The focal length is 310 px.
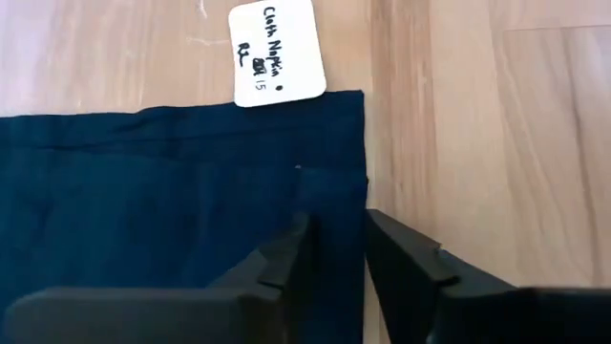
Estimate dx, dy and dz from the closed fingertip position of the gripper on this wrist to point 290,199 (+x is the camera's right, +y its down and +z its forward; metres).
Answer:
(-0.016, -0.011, 0.004)

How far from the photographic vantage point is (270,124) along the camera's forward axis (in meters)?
0.12

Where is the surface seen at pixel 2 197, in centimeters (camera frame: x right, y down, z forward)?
(-11.9, 0.8, 11.9)

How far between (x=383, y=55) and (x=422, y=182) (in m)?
0.05

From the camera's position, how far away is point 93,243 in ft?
0.38

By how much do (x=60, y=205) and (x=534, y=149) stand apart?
0.18m

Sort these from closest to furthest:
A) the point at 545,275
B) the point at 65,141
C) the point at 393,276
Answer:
the point at 393,276 → the point at 545,275 → the point at 65,141

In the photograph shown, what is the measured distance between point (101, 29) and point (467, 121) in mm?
159

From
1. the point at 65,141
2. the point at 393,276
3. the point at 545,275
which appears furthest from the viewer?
the point at 65,141

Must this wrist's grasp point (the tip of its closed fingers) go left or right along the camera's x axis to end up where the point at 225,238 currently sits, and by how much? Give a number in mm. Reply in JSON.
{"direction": "left", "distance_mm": 40}

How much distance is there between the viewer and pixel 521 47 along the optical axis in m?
0.12

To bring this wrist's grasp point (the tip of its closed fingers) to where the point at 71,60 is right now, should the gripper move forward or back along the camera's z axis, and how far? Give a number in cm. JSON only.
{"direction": "forward", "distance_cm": 2.3}

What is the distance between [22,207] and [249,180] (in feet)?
0.29

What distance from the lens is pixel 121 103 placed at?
0.405ft

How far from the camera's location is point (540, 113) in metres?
0.11

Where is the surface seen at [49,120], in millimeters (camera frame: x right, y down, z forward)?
(-105, -22, 124)

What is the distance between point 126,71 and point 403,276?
13.2 cm

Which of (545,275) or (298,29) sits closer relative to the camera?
(545,275)

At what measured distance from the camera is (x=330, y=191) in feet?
0.37

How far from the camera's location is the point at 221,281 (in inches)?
2.45

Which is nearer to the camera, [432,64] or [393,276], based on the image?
[393,276]

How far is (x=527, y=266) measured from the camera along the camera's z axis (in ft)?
0.34

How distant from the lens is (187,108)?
0.396ft

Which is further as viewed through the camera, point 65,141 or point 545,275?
point 65,141

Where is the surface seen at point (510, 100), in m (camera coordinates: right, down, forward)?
(0.076, -0.028, 0.115)

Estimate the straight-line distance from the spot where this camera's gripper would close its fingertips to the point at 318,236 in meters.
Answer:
0.007

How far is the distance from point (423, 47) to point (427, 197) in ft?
0.20
